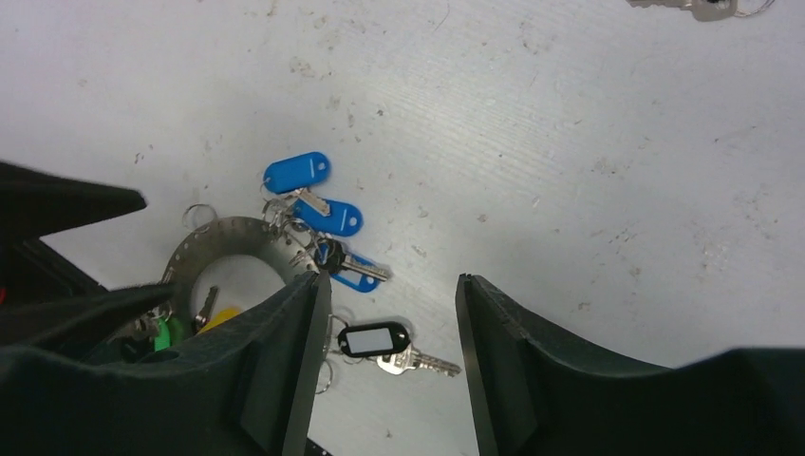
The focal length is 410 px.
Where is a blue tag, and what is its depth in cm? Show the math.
Position in the image: (300, 171)
Edges: (264, 181), (329, 163)
Size in pixels = √((329 - 264)² + (181 - 163)²) = 67 px
Actual size ≈ 4.8 cm
Distance from the camera = focal length × actual size / size in pixels = 410 × 4.8 / 67 = 29.4 cm
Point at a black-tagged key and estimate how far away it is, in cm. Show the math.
Position in the image: (376, 339)
Edges: (338, 344), (408, 335)
Size in pixels = √((408 - 338)² + (344 - 335)²) = 71 px
Actual size ≈ 4.7 cm
Distance from the camera = focal length × actual size / size in pixels = 410 × 4.7 / 71 = 27.1 cm
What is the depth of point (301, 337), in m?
0.111
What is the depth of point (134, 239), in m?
0.323
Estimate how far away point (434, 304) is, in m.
0.262
